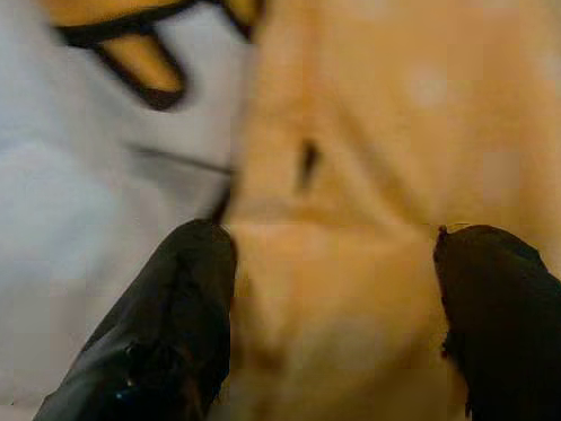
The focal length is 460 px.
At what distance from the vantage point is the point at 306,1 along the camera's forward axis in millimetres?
104

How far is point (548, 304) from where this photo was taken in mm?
69

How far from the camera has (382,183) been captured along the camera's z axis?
0.342 feet

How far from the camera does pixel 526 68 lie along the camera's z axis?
99mm

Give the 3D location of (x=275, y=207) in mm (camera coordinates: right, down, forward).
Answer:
(-1, -1, 108)

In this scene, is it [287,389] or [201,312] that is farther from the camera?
[287,389]

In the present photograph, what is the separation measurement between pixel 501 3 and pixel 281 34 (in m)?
0.051

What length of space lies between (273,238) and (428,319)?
38 mm

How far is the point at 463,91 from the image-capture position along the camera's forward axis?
0.101 meters

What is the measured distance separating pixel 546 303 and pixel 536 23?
0.069 m

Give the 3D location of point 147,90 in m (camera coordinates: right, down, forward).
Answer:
(-0.038, -0.034, 0.132)

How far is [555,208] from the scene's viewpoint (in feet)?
0.315

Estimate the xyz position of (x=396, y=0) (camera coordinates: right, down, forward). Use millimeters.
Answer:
(27, -48, 103)

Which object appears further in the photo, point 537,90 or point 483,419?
point 537,90

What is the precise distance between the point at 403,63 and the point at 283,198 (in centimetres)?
4.2

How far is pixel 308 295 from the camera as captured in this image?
100 millimetres

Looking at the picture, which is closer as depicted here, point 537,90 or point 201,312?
point 201,312

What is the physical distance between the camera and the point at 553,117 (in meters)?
0.098

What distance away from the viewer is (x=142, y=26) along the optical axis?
0.132m

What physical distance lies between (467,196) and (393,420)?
0.164 feet
